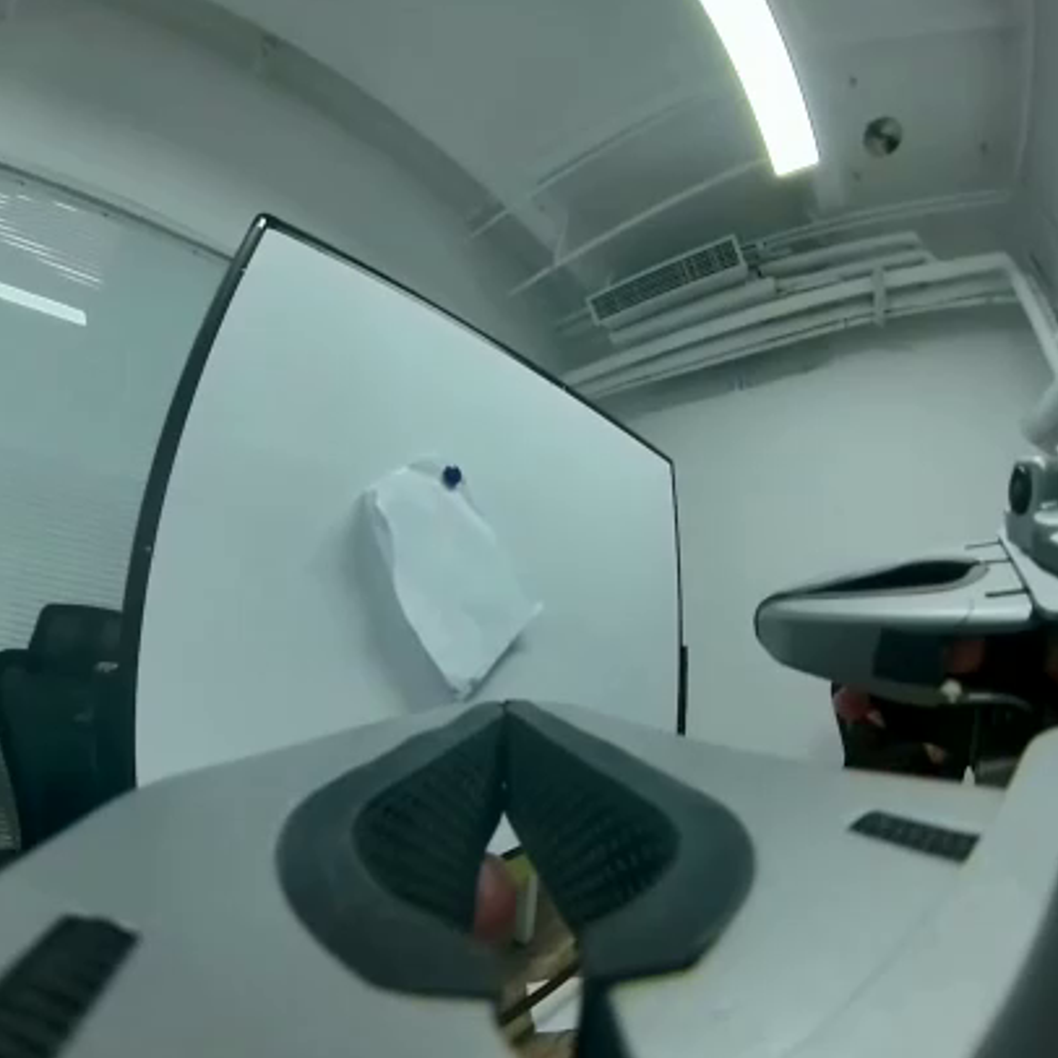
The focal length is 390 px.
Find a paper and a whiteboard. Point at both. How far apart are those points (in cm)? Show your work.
Paper: at (462, 600), depth ≈ 51.8 cm
Whiteboard: at (267, 634), depth ≈ 36.3 cm
Offset in the image plane ≈ 19.1 cm
Depth offset = 51.8 − 36.3 = 15.5 cm
Total distance = √(offset in the image plane² + depth offset²) = √(19.1² + 15.5²) = 24.6 cm
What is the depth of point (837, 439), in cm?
164.9
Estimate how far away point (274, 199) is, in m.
1.268
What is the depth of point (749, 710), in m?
1.648
